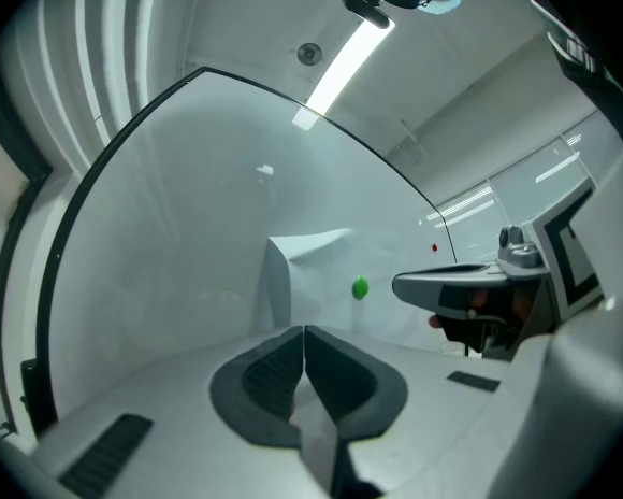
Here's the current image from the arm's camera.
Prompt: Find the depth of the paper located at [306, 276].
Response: 163mm

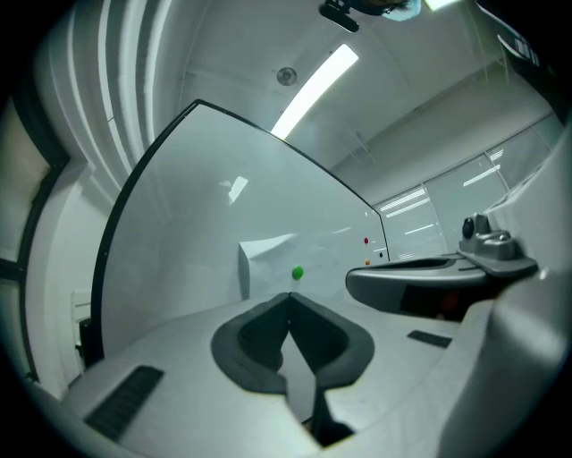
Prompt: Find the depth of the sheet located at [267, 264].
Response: 248mm

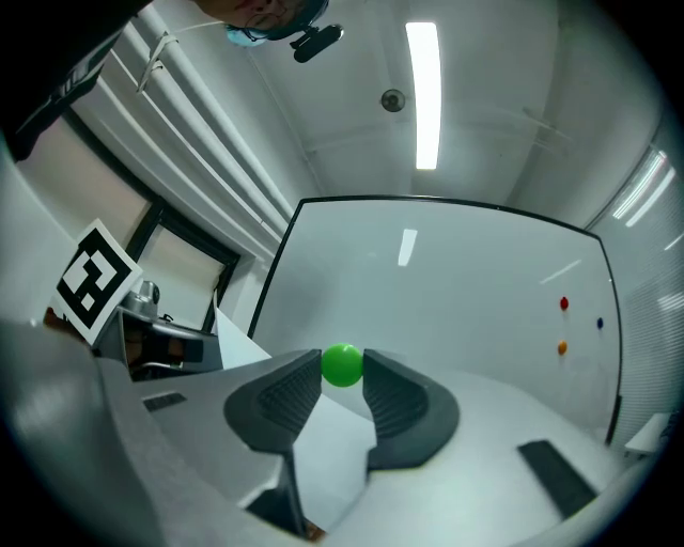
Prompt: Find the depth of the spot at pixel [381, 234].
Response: 396mm

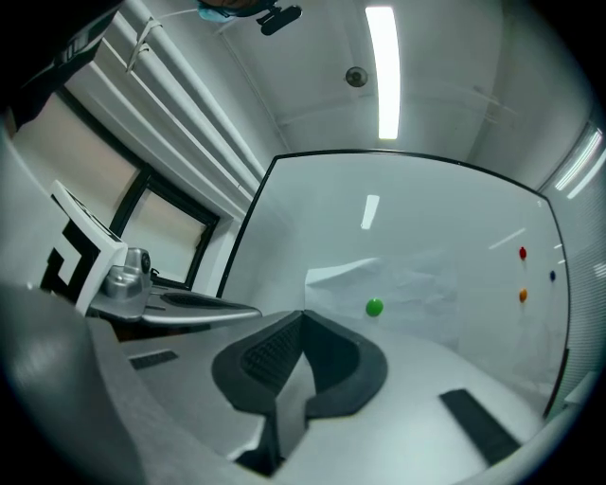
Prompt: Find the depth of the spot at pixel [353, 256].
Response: 278mm

